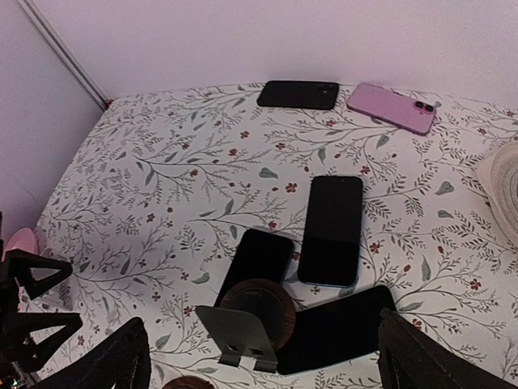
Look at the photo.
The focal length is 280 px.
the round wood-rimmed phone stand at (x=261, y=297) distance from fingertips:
21 cm
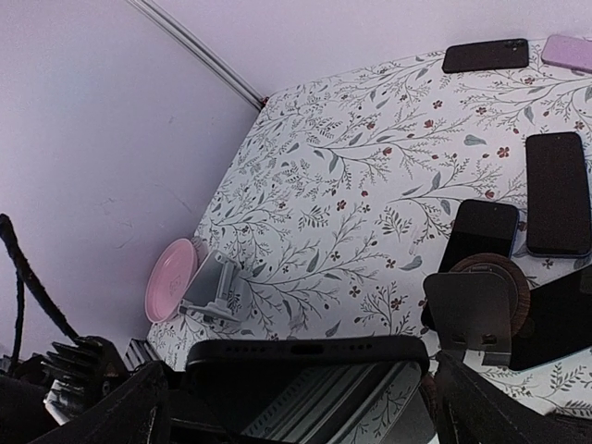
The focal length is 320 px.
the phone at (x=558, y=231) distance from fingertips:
29 cm
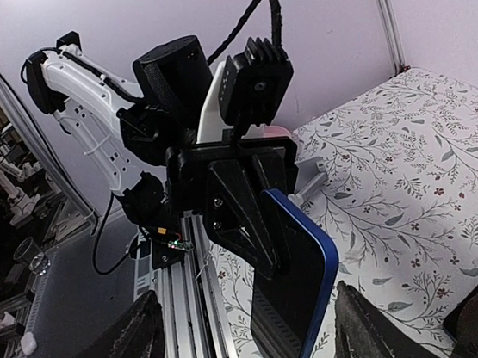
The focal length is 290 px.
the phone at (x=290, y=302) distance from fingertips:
7 cm
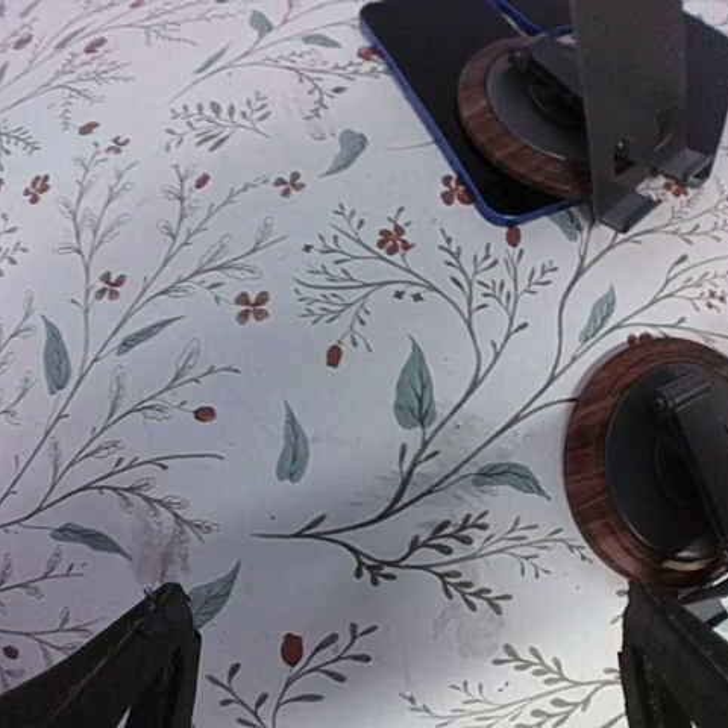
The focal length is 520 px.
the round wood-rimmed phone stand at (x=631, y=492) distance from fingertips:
10 cm
